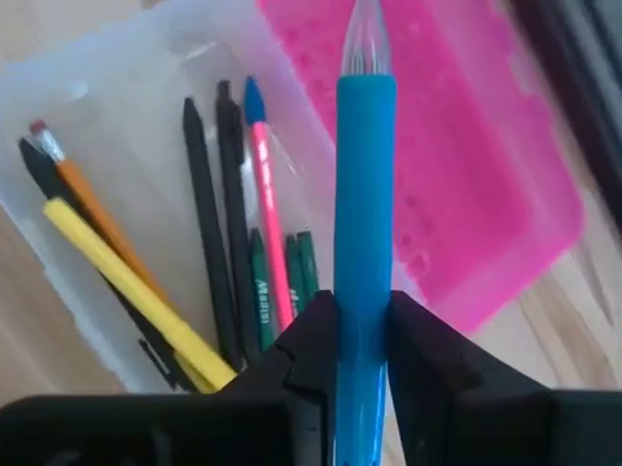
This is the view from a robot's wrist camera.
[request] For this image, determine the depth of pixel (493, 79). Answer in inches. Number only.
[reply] 10.4
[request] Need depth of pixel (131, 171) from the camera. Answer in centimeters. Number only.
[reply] 20.6
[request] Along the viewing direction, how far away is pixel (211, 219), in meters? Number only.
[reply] 0.211
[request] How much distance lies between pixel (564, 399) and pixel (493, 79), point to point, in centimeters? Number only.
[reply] 26.8
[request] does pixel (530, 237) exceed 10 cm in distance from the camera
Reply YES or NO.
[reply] YES
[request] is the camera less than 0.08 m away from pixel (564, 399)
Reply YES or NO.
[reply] YES
